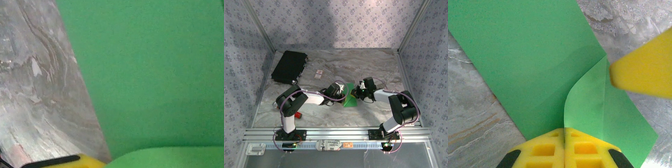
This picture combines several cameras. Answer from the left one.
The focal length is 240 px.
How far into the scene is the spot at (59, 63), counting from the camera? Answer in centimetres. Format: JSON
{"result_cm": 18.3}
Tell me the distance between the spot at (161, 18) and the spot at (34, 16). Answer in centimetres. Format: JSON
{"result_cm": 13.3}
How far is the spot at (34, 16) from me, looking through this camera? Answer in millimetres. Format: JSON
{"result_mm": 197}
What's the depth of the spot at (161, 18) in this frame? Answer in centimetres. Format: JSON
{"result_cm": 9.6}
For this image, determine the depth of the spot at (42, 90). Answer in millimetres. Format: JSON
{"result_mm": 228}
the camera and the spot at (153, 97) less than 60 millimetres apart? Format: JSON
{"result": false}
